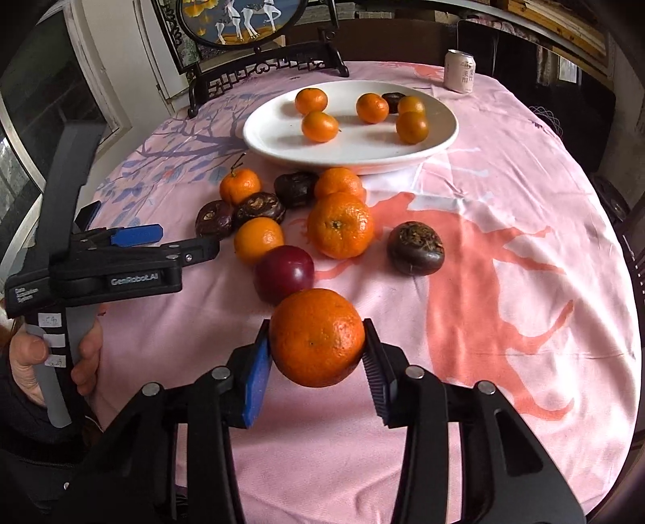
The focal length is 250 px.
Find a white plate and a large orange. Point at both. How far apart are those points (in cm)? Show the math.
White plate: pixel (366, 148), depth ≈ 24.4 cm
Large orange: pixel (317, 333), depth ≈ 9.5 cm
Difference in the image plane ≈ 16.0 cm
Depth difference = 24.4 - 9.5 = 14.9 cm
Distance = sqrt(difference in the image plane^2 + depth difference^2) = sqrt(16.0^2 + 14.9^2) = 21.9 cm
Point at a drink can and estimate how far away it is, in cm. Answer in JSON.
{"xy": [458, 75], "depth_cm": 32.2}
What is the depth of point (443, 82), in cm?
36.9
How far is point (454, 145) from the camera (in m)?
0.237
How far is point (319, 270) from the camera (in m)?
0.176
